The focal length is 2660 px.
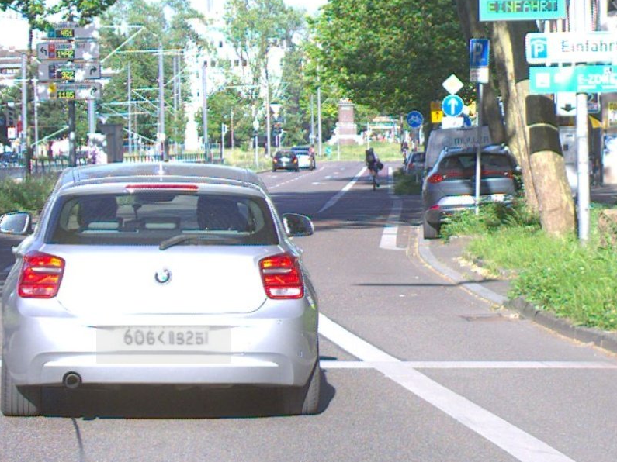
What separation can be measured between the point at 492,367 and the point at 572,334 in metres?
3.29

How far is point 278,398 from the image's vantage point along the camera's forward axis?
47.2 feet

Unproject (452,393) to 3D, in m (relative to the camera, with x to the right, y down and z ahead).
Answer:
(0.90, 1.00, 16.49)

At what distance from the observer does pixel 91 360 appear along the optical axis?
44.9 feet

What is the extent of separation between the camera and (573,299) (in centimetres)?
2253

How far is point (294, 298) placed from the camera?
45.7 feet

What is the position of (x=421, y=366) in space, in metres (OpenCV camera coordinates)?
(0.78, 0.93, 18.32)

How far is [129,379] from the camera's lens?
1364 centimetres

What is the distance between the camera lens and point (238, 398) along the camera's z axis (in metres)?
13.9

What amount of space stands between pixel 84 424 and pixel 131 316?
1.10 metres

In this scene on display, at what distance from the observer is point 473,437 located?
46.1 ft

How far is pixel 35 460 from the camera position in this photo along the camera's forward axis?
13091mm

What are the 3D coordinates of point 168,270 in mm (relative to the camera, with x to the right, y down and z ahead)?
(-725, 205, 13696)

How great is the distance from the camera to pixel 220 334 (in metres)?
13.6
